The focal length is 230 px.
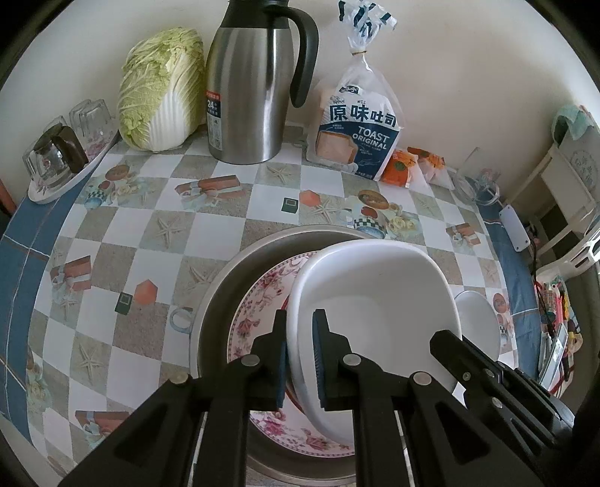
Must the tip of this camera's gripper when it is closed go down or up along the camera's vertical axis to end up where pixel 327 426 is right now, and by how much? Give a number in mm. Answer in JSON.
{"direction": "down", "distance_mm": 40}

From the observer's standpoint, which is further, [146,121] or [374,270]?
[146,121]

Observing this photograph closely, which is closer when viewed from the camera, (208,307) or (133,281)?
(208,307)

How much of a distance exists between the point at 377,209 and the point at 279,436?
31.6cm

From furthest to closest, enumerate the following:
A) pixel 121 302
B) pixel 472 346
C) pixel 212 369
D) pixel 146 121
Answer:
1. pixel 146 121
2. pixel 121 302
3. pixel 212 369
4. pixel 472 346

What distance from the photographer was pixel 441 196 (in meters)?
0.395

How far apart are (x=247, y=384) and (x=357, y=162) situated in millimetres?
349

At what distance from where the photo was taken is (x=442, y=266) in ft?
1.002

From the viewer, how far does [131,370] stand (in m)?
0.172

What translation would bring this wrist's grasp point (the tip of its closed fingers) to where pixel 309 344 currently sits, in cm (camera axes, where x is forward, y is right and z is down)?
(1.9, 0.7, 2.5)

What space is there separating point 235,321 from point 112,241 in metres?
0.222

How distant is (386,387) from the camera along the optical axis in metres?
0.064

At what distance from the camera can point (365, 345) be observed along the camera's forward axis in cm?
16.0

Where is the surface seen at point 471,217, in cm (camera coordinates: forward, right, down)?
(38.9, 37.1, -8.6)

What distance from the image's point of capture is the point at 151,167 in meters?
0.300

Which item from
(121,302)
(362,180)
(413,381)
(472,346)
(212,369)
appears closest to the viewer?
(413,381)

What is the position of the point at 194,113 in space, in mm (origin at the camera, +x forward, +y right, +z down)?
(283, -165, -226)

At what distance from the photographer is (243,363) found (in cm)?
7.7

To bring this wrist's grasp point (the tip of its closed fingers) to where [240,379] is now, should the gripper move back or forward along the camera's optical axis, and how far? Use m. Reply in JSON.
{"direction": "back", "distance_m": 0.062}

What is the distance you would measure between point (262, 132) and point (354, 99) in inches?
5.52

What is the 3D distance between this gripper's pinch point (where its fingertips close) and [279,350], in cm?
4.6

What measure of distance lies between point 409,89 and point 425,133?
121mm

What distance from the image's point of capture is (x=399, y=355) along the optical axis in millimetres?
150

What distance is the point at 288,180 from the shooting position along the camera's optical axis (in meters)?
0.328

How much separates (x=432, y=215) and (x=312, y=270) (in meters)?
0.349

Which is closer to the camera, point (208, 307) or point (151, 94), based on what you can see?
point (208, 307)

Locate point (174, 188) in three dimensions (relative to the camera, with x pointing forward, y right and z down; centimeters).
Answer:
(28.8, -18.0, -10.0)
